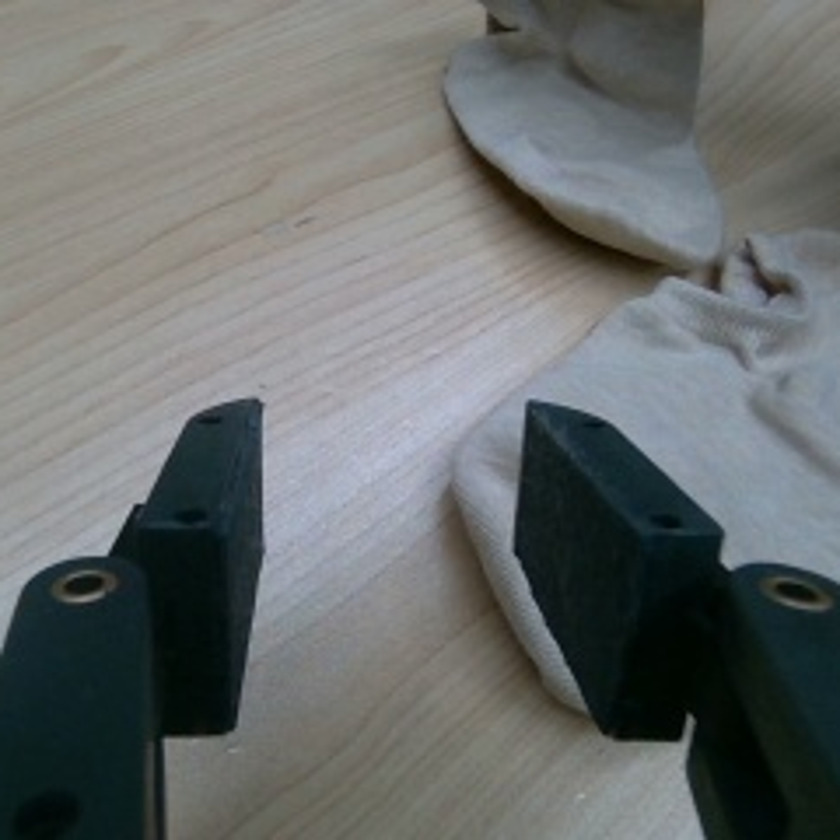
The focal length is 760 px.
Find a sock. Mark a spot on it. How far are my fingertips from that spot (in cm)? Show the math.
Where the fingertips would meet: pixel (383, 471), depth ≈ 11.4 cm
Sock: pixel (572, 89), depth ≈ 26.5 cm
Forward = object depth − fingertip depth = 26.5 − 11.4 = 15.1 cm
Right of the fingertips ≈ 7.9 cm
Down from the fingertips ≈ -12.4 cm
Straight-line distance = √(forward² + right² + down²) = √(15.1² + 7.9² + (-12.4)²) = 21.1 cm
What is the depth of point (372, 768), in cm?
14.0
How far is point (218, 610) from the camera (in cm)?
7.6
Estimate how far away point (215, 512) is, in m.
0.08
